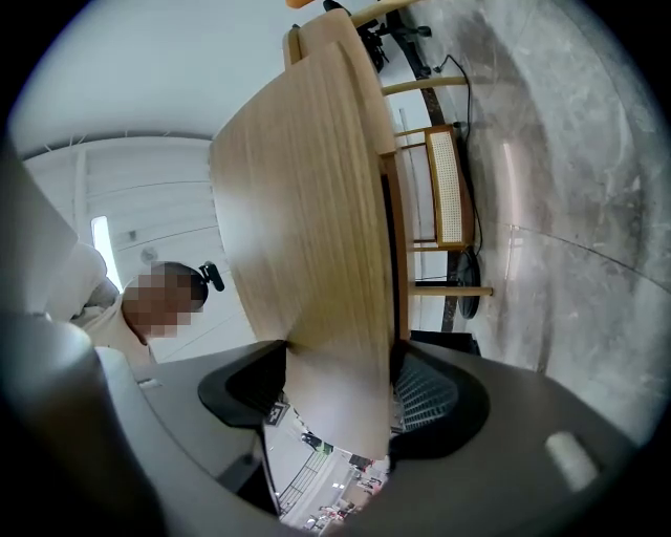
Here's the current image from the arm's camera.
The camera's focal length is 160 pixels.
Comparing the spot at 436,324 with the spot at 479,278, the nearer to the camera is the spot at 479,278.
Comparing the spot at 224,274 with the spot at 445,274, the nearer to the camera is the spot at 445,274.
Comparing the spot at 433,298 with the spot at 213,298, the nearer to the camera is the spot at 433,298.
The straight-line distance between the spot at 224,274 and the spot at 438,160 is 2.887m.
By my estimate, the spot at 438,160 is 0.766m from the camera.
